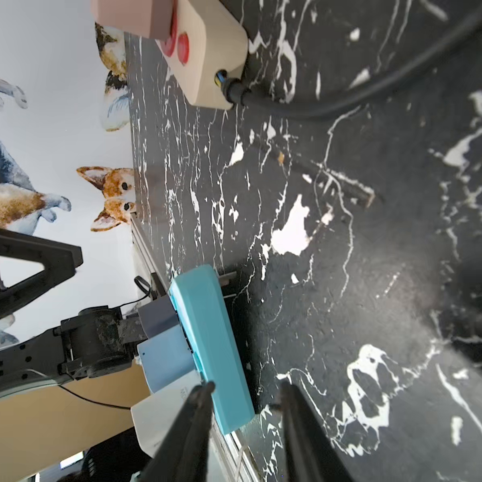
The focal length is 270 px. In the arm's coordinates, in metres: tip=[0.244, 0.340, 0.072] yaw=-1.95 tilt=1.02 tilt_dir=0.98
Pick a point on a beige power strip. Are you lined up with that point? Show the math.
Beige power strip: at (205, 62)
Where the gripper would land if it went straight down: (362, 339)
Error right in the picture ≈ -0.100 m
Error up in the picture ≈ 0.127 m
Picture right, in the arm's axes = (cos(yaw), sin(yaw)) = (cos(-1.95), sin(-1.95)) = (-0.370, -0.929)
Picture up, in the arm's axes = (-sin(yaw), cos(yaw)) = (0.929, -0.370)
Move = error right * picture right + error up * picture up = -0.100 * (-0.370, -0.929) + 0.127 * (0.929, -0.370) = (0.155, 0.046) m
New position = tip + move = (0.244, 0.340) + (0.155, 0.046) = (0.399, 0.386) m
Length of the move = sqrt(0.155^2 + 0.046^2) = 0.162 m
Lined up (within 0.02 m)? 0.162 >= 0.02, so no
